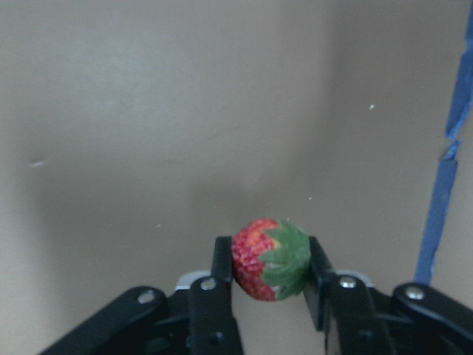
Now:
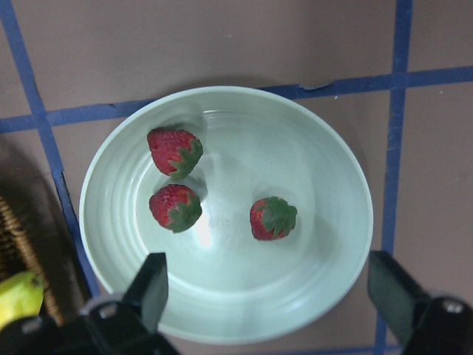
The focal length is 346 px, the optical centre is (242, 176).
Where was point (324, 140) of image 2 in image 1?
out of view
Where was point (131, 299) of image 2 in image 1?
on the gripper
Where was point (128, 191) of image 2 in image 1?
out of view
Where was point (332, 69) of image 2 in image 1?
out of view
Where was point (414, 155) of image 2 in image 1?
out of view
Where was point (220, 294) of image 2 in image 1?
out of view
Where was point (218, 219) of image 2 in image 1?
out of view
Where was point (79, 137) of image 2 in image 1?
out of view
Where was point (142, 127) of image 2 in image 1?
out of view
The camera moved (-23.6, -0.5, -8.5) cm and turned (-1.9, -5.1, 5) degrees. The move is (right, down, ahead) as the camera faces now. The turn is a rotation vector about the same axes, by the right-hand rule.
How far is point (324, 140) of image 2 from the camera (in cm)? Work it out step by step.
Same point in image 1: out of view, so can't triangulate
Estimated depth ≈ 21.6 cm
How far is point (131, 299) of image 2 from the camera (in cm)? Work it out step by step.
Same point in image 1: it moves with the camera, so can't triangulate
Estimated depth ≈ 10.9 cm
